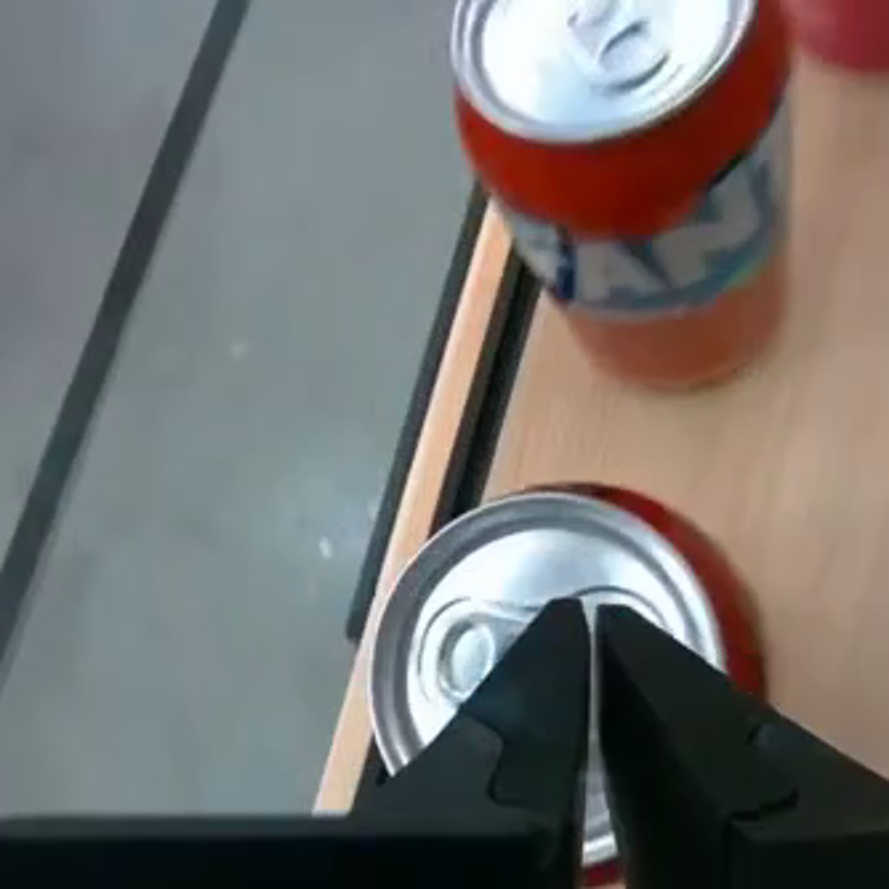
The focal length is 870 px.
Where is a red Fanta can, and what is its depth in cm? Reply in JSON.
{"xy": [618, 91], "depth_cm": 14.6}
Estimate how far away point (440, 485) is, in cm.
30.1
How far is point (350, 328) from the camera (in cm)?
132.6
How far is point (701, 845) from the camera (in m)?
0.064
